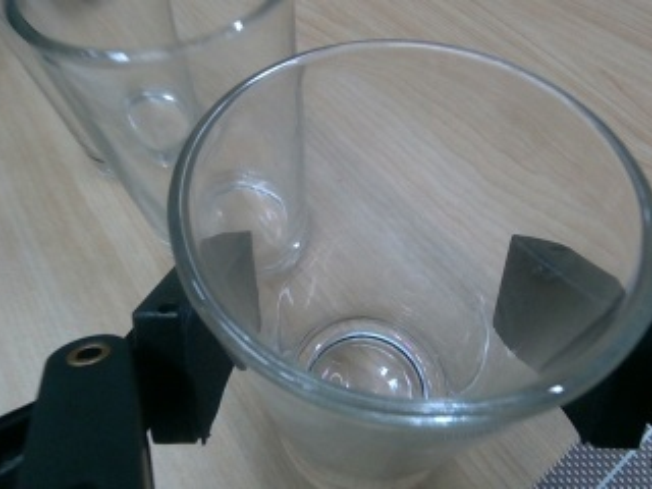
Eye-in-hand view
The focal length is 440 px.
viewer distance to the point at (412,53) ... 8.9 cm
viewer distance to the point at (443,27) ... 27.5 cm
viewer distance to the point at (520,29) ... 27.4 cm
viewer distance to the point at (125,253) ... 18.7 cm
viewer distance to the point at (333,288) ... 15.3 cm
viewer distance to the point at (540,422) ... 14.9 cm
